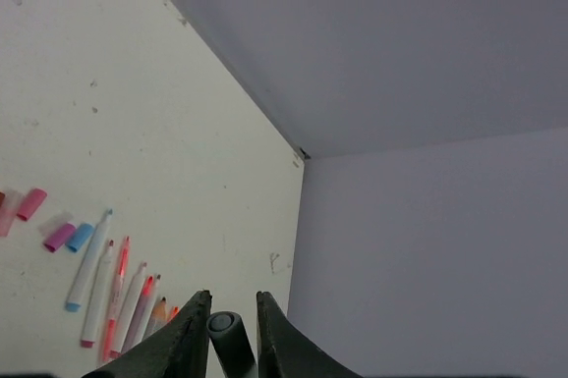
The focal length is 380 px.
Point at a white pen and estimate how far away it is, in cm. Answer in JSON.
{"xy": [90, 259], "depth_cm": 38.6}
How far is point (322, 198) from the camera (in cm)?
91.2
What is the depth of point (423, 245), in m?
0.77
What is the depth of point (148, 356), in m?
0.09
